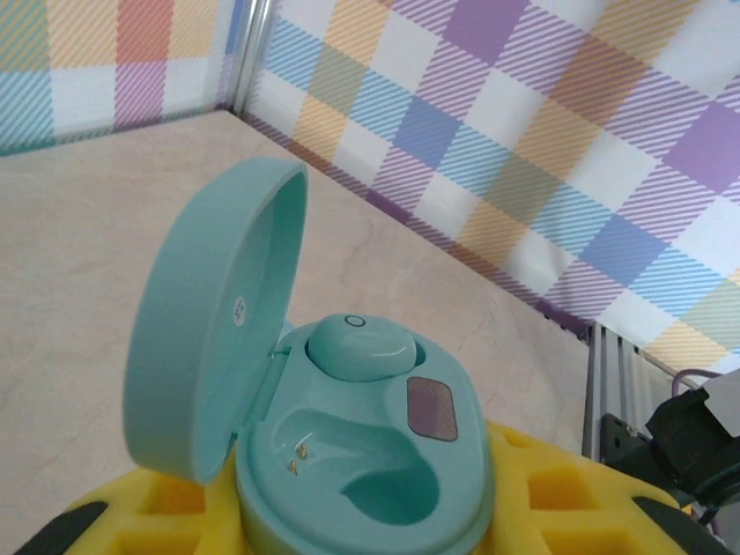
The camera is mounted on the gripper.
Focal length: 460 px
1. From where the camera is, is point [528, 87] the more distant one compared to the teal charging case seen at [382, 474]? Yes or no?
Yes
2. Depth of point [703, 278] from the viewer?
65.2cm
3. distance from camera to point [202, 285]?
5.2cm
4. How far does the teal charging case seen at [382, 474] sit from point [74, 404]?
34.8cm
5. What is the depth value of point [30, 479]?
29.0cm
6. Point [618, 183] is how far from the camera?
64.7cm
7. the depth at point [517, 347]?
60.8cm
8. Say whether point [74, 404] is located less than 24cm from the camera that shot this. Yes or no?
No
